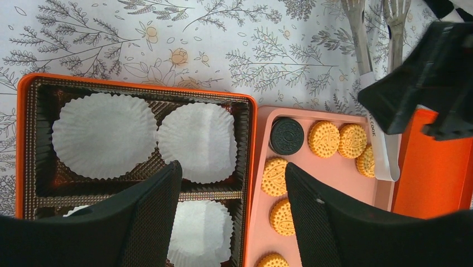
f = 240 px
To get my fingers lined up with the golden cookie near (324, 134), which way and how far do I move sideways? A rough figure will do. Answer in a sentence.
Measured sideways from the fingers, the position of the golden cookie near (324, 134) is 11 cm right.
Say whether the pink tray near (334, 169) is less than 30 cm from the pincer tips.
Yes.
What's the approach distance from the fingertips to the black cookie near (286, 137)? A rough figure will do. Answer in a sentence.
The approach-axis offset between the TCP and the black cookie near (286, 137) is 10 cm.
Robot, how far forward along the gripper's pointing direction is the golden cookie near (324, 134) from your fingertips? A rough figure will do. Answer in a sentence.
In the pointing direction, the distance still to close between the jaws and the golden cookie near (324, 134) is 12 cm.
